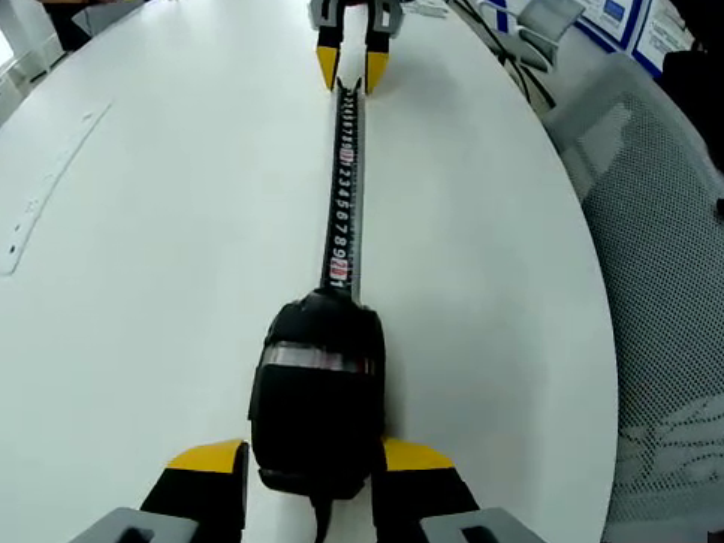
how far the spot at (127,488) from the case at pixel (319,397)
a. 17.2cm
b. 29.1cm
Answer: a
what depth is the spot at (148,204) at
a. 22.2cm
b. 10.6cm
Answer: a
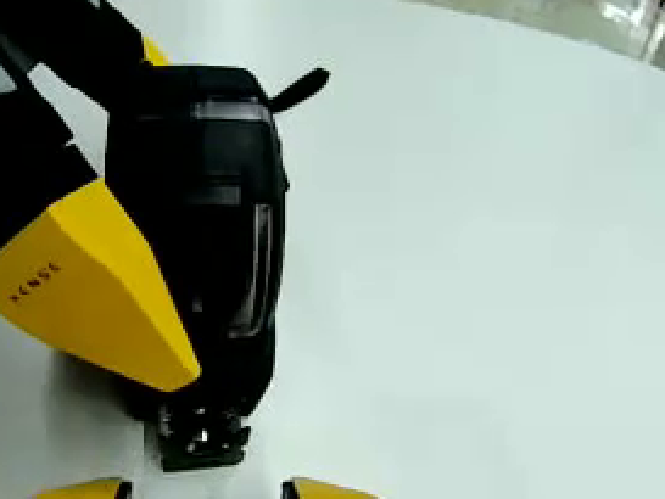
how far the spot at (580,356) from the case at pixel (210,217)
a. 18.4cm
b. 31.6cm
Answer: a
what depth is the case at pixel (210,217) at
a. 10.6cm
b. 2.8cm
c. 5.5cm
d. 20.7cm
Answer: a
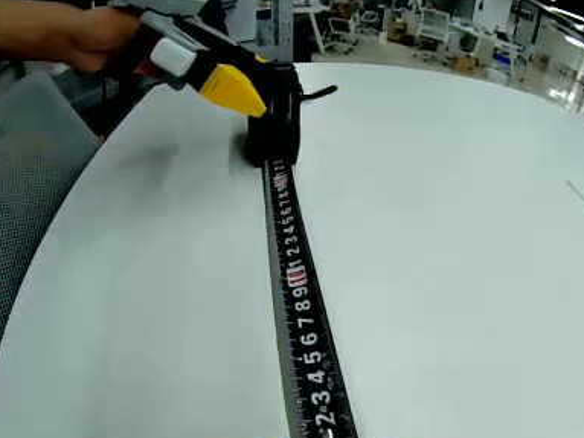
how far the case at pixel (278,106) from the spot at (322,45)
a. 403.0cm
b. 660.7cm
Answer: a
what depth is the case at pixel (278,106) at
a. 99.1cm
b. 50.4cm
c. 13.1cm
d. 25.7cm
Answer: d
